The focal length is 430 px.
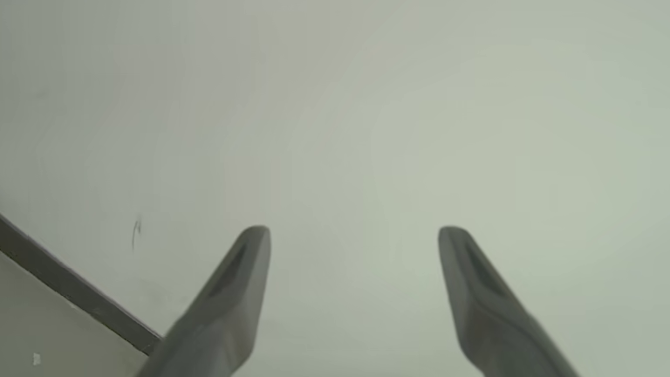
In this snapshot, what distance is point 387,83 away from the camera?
538mm

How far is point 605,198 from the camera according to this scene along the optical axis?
0.607 metres

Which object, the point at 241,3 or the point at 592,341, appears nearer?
the point at 241,3

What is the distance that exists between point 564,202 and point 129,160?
1.995ft

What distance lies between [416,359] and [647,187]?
0.459m

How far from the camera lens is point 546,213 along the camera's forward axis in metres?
0.617

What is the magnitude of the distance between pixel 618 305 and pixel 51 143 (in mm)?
883

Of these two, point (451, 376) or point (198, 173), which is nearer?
point (198, 173)

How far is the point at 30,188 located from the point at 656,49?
84.2cm

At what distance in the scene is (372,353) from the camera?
0.733 metres

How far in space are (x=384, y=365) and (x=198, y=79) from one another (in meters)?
0.550

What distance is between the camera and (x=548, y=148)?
0.575 m

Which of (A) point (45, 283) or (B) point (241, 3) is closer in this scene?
(B) point (241, 3)

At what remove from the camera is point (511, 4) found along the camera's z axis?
497mm

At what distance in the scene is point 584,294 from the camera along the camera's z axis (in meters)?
0.680

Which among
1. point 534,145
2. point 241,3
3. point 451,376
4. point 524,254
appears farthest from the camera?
point 451,376

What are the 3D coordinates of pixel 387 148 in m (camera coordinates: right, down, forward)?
(0.071, -0.053, 0.575)

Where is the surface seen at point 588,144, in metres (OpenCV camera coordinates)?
(0.351, -0.061, 0.572)

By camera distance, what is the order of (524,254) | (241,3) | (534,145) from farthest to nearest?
(524,254) > (534,145) > (241,3)

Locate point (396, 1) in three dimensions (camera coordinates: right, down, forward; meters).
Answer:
(0.072, -0.220, 0.495)

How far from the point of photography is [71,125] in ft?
1.810

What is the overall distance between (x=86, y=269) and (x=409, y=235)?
477 millimetres

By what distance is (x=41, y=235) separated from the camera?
0.619 metres
